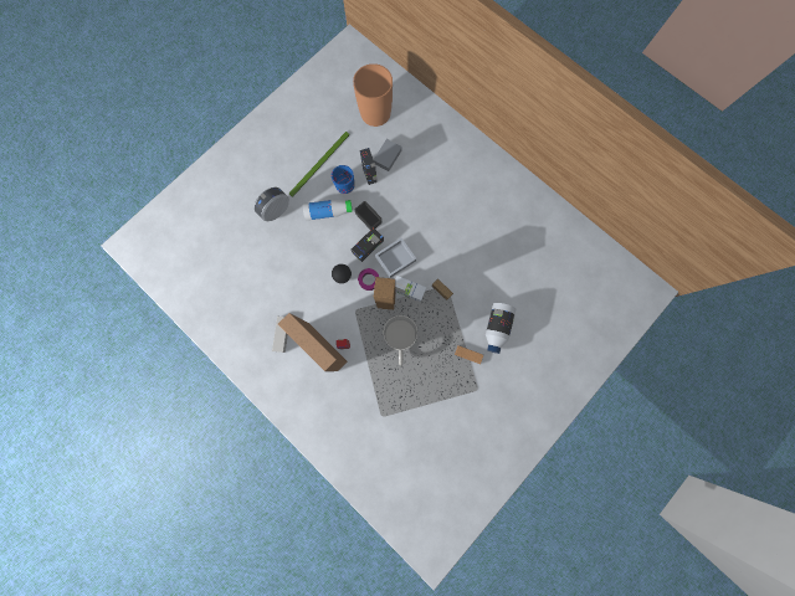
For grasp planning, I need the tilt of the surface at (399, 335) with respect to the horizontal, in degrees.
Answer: approx. 0°
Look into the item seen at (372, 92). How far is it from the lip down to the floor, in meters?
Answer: approx. 0.113 metres
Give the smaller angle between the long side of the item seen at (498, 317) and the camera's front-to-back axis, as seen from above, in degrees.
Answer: approx. 17°
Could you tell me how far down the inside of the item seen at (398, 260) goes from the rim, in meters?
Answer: approx. 0.017 metres
